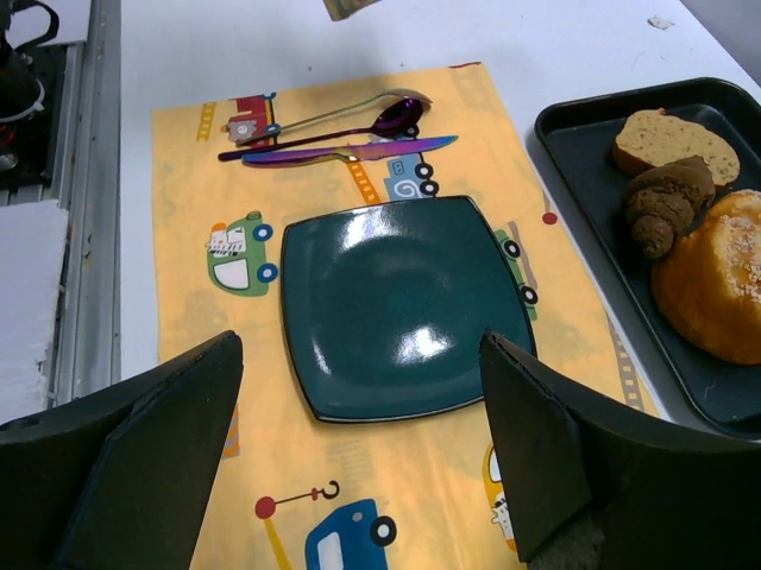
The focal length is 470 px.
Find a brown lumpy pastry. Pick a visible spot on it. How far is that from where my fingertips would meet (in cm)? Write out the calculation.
Where the fingertips would meet: pixel (361, 344), depth ~ 14.9 cm
Brown lumpy pastry: pixel (661, 202), depth ~ 37.5 cm
Ahead = object depth - fingertip depth = 37.5 - 14.9 = 22.6 cm
Right of the fingertips ~ 23.4 cm
Down from the fingertips ~ -9.0 cm
Straight-line distance = sqrt(ahead**2 + right**2 + down**2) = sqrt(22.6**2 + 23.4**2 + (-9.0)**2) = 33.8 cm
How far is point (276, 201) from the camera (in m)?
0.44
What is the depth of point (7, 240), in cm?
40.8
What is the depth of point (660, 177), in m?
0.38
